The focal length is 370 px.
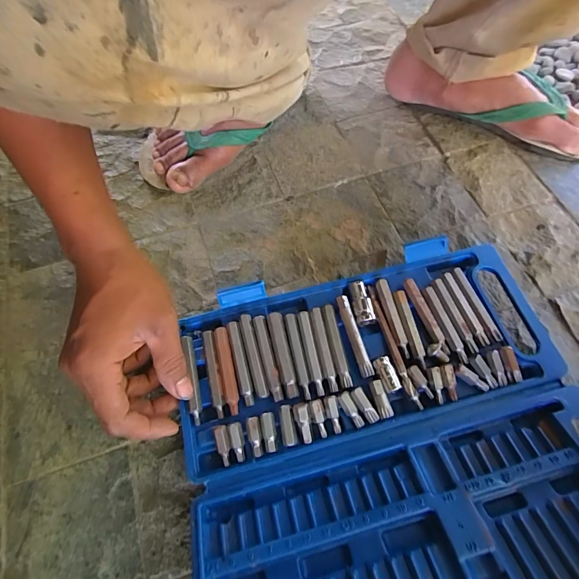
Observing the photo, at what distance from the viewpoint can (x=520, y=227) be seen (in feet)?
1.337

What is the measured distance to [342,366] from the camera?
1.007 feet

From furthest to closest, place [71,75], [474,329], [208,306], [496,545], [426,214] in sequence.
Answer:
1. [426,214]
2. [208,306]
3. [474,329]
4. [496,545]
5. [71,75]

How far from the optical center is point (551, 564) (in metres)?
0.228

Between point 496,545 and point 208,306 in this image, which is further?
point 208,306

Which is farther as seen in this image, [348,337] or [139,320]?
[348,337]

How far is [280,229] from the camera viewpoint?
402 millimetres

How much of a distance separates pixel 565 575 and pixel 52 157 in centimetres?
43.2

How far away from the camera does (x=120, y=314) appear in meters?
0.261

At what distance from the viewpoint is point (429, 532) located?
24.9 centimetres

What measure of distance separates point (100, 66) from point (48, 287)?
0.319 metres

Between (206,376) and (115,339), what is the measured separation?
85mm

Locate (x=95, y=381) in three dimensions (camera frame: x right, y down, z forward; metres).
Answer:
(-0.130, 0.061, 0.248)

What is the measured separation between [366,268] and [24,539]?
1.194ft

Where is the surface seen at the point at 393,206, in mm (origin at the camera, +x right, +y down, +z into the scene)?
(118, -95, 415)

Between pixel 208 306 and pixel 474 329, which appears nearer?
pixel 474 329

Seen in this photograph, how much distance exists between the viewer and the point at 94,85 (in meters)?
0.131

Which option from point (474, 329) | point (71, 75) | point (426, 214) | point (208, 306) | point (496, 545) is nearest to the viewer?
point (71, 75)

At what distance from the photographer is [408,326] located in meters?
0.319

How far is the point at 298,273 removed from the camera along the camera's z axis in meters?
0.381

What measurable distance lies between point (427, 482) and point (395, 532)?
0.040m

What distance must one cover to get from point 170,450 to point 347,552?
155mm

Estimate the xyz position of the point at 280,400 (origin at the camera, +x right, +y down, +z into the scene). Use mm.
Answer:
(-7, 89, 298)
